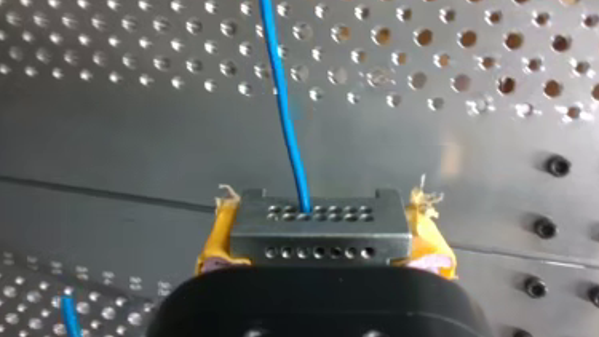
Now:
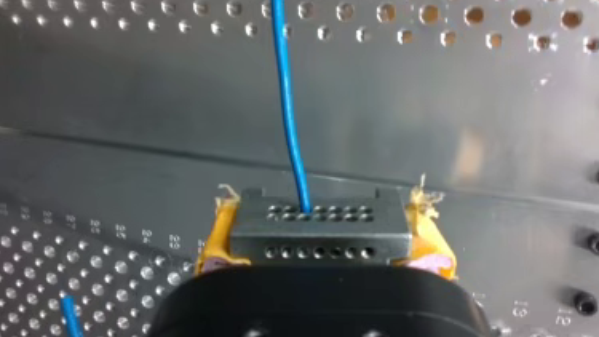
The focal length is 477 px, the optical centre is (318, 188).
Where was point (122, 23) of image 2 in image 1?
[113, 77]
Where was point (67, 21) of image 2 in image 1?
[58, 74]
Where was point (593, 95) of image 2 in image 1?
[526, 156]
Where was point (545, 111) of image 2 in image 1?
[485, 168]
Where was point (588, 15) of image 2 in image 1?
[520, 87]
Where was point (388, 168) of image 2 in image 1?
hidden
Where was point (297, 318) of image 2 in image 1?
on the gripper
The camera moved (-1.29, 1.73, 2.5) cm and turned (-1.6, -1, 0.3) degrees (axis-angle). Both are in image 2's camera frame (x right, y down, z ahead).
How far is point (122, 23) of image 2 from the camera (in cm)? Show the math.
In image 1: (113, 77)
Lens distortion: small
Without the rotation = (113, 77) rotated by (1.6, 1, -0.3) degrees = (121, 65)
Disparity in y = 65 - 23 = 42 px
Pixels from centre = 65 - 188 = -123 px
Depth = (focal length * move down - pixels from centre * move ahead) / disparity = (477 * 1.73 - (-123) * 2.5) / 42 = (825.21 - (-307.5)) / 42 = 1132.71 / 42 = 27.0 cm
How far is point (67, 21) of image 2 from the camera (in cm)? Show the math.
In image 1: (58, 74)
Lens distortion: small
Without the rotation = (58, 74) rotated by (1.6, 1, -0.3) degrees = (66, 62)
Disparity in y = 62 - 21 = 41 px
Pixels from centre = 62 - 188 = -126 px
Depth = (focal length * move down - pixels from centre * move ahead) / disparity = (477 * 1.73 - (-126) * 2.5) / 41 = (825.21 - (-315)) / 41 = 1140.21 / 41 = 27.8 cm
